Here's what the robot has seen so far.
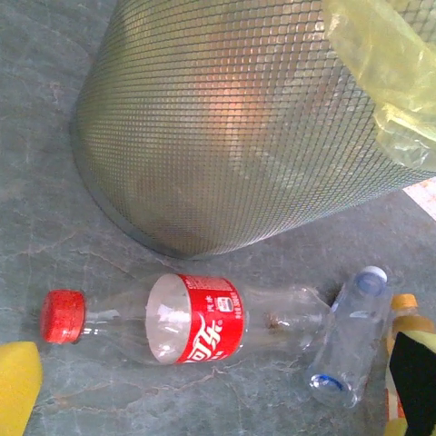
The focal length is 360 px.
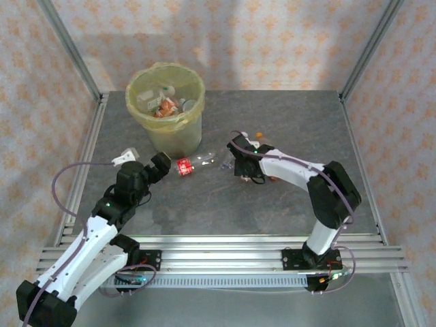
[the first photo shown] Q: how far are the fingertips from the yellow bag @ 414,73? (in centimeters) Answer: 10.6 centimetres.
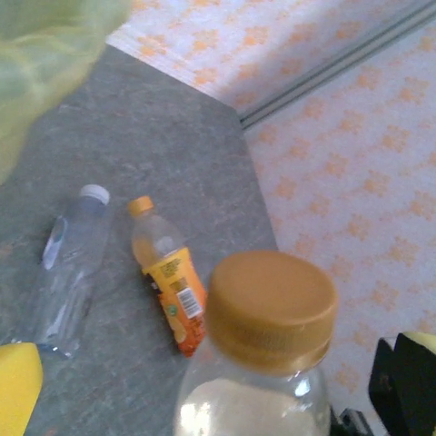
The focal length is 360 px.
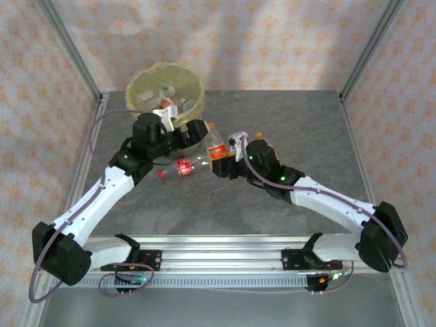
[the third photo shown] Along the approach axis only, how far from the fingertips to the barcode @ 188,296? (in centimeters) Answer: 27.3 centimetres.
